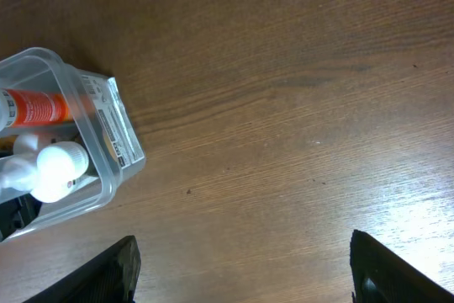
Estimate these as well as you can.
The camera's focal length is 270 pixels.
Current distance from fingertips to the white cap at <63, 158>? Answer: 17.0 centimeters
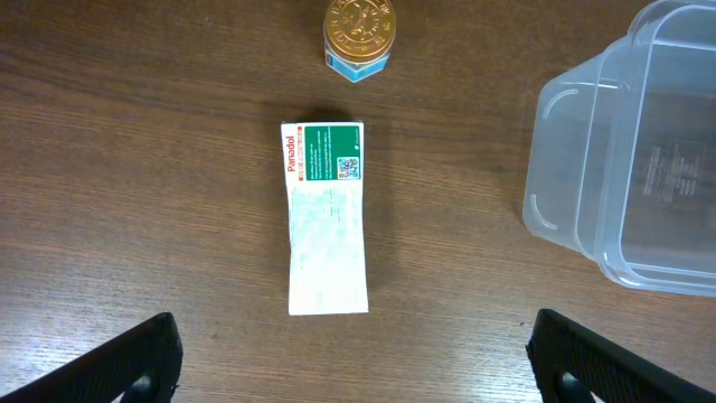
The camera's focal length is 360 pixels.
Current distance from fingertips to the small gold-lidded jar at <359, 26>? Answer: 16.6 centimeters
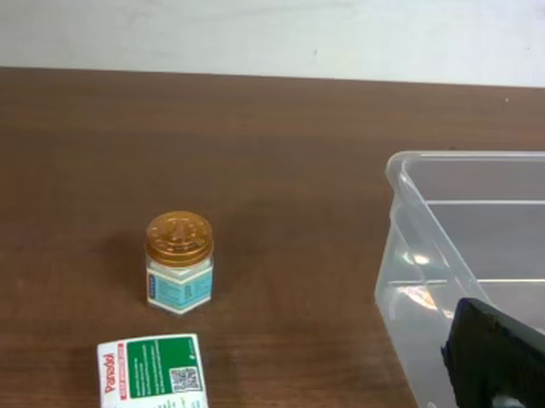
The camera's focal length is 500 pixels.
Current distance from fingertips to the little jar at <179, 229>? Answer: 19.7 centimeters
